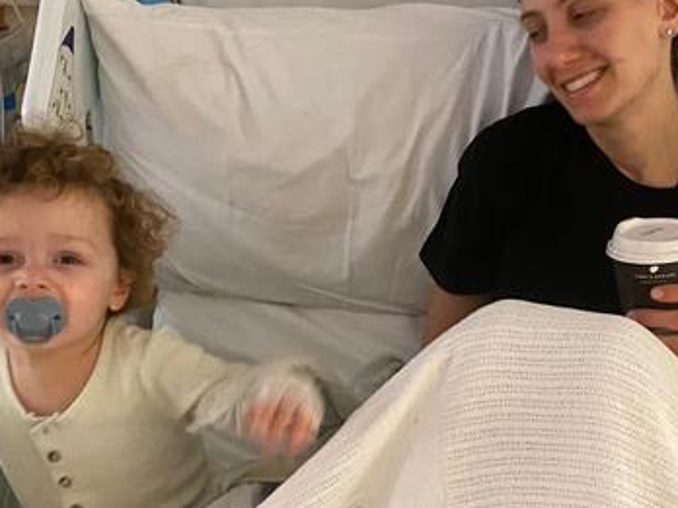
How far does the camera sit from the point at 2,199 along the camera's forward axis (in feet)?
4.63

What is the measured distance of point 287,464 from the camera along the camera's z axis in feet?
4.70

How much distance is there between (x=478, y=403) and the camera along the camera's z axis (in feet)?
3.55

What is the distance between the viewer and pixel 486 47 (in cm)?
168

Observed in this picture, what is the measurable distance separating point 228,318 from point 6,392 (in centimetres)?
39

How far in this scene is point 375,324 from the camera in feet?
5.73

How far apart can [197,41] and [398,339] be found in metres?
0.45

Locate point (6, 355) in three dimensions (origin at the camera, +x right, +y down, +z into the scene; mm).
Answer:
(-351, 108, 1471)

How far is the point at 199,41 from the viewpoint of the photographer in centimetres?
175

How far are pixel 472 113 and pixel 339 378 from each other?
0.36 metres

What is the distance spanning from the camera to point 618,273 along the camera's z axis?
1.18m

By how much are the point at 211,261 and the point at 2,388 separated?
382 mm

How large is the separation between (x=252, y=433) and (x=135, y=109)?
61cm

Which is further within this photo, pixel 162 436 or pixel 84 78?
pixel 84 78

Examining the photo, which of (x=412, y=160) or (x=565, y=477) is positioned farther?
(x=412, y=160)

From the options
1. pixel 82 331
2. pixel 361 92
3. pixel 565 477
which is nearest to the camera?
pixel 565 477

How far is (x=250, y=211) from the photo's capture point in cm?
172

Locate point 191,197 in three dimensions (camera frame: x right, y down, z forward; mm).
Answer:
(-184, -70, 1740)

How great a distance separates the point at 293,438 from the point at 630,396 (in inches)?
14.0

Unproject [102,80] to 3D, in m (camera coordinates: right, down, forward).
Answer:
(-0.30, -0.22, 1.79)

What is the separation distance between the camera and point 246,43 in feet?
5.70

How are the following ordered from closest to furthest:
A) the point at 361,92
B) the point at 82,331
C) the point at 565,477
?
the point at 565,477 < the point at 82,331 < the point at 361,92
